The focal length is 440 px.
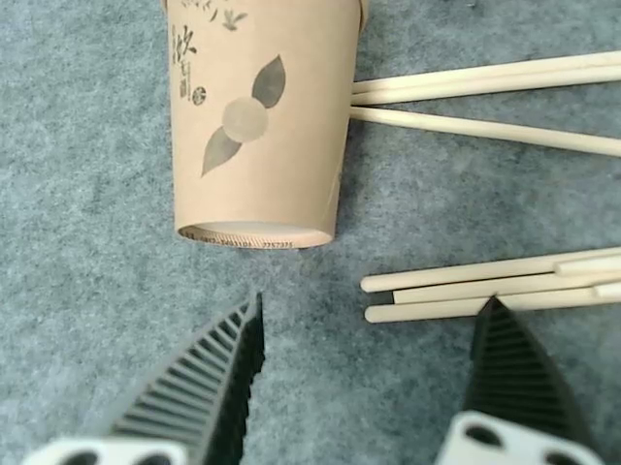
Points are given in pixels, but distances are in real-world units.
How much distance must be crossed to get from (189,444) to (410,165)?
112 mm

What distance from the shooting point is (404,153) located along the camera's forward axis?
0.15 meters

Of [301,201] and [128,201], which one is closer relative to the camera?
[301,201]

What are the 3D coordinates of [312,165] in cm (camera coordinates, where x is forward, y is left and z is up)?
(12.2, -0.4, 1.7)

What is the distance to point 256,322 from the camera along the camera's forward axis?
11.2 centimetres

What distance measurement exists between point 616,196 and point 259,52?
11.7 centimetres

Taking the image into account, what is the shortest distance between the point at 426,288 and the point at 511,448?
0.07 m

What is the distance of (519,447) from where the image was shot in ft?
0.23

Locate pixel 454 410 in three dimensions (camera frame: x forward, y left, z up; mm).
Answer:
(133, -46, -55)

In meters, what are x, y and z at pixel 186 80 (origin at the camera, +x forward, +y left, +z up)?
(0.124, 0.032, 0.041)

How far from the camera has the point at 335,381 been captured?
0.459ft

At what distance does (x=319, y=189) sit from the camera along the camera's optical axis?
0.407 feet

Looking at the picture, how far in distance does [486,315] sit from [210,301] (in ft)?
0.29

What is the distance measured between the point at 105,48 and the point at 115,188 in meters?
0.07

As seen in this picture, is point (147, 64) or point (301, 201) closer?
point (301, 201)

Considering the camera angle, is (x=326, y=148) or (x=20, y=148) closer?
(x=326, y=148)

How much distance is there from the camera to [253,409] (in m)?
0.14

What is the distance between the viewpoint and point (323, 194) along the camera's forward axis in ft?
0.41

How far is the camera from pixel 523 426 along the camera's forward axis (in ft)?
0.25

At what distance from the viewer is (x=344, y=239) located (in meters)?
0.15

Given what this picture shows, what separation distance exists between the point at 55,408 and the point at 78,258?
0.176 feet
